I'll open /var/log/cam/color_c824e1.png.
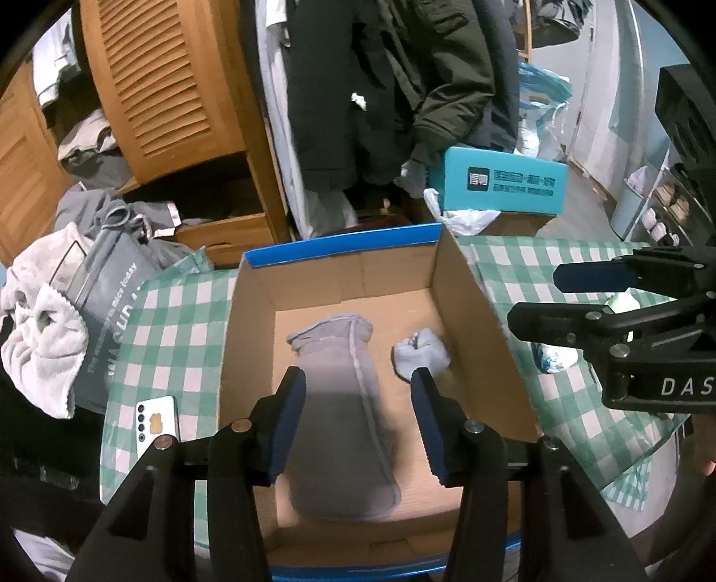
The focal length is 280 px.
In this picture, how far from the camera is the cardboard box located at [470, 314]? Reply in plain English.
25.2 cm or so.

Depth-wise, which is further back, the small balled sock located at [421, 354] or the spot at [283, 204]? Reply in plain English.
The more distant is the spot at [283, 204].

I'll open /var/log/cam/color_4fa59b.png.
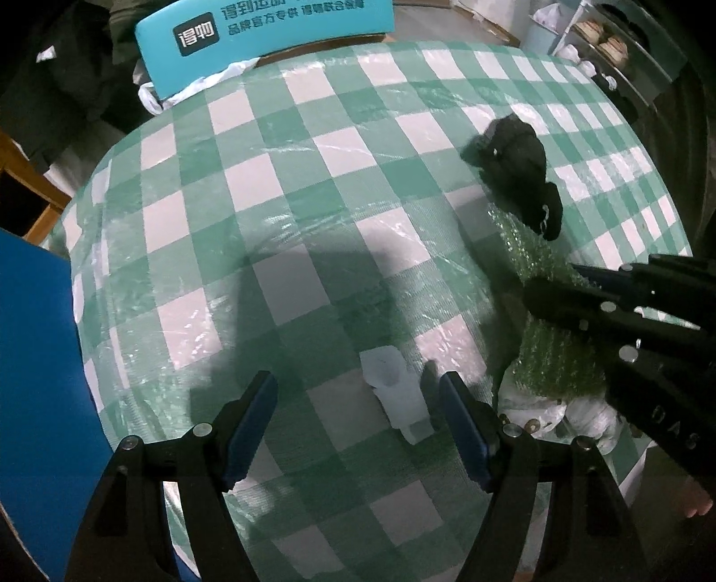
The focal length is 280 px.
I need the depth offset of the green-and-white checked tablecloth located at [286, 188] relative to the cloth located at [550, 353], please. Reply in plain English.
4.5 cm more distance.

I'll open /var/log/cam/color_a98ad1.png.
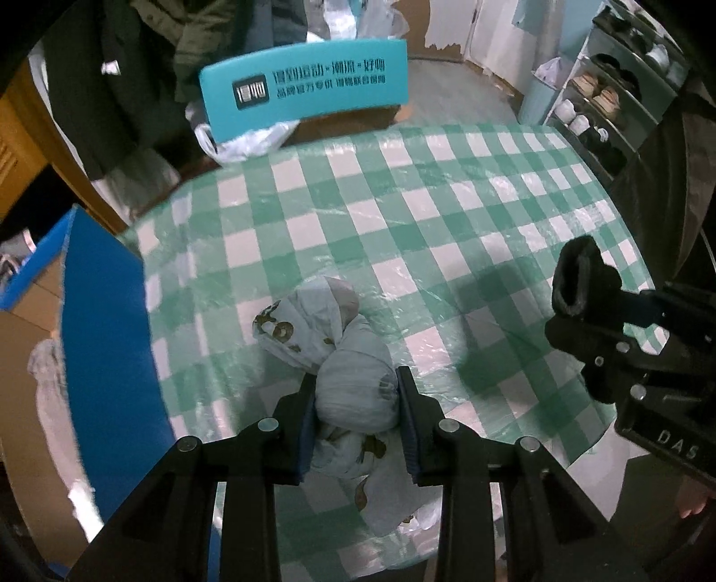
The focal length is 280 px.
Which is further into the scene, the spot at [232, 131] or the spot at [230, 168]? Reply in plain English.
The spot at [232, 131] is further.

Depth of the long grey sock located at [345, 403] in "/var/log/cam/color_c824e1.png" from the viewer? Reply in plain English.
Somewhere near 24.2 cm.

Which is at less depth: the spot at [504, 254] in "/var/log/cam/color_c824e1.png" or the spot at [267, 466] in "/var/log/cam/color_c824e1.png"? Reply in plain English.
the spot at [267, 466] in "/var/log/cam/color_c824e1.png"

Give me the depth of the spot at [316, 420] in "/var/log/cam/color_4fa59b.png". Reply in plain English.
Maybe 12.3 cm.

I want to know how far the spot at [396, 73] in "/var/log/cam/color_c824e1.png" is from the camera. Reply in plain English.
Depth: 41.6 cm.

